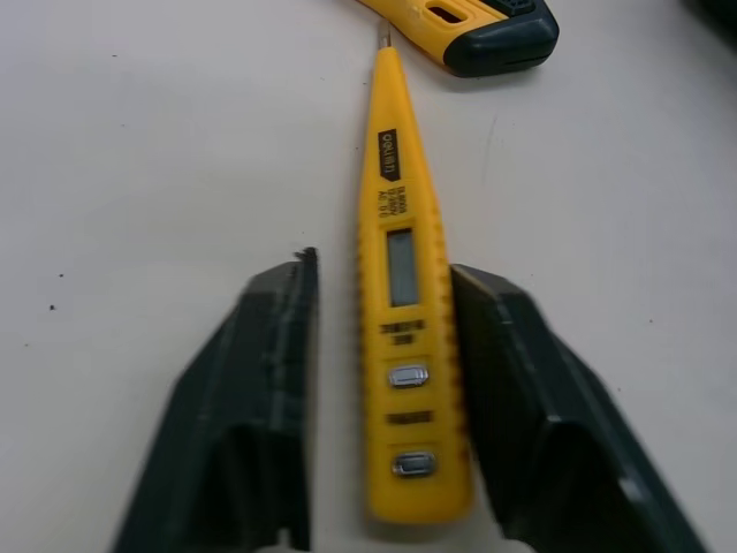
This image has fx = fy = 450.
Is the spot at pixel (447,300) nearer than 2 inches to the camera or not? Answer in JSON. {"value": false}
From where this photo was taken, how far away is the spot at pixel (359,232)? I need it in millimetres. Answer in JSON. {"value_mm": 100}
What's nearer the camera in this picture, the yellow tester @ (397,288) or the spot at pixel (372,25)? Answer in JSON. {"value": "yellow tester @ (397,288)"}
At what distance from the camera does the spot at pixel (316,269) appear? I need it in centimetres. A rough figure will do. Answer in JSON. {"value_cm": 9}
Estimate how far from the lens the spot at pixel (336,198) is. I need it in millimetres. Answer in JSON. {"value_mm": 102}
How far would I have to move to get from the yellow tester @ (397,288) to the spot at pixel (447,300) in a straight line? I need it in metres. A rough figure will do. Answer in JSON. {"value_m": 0.01}
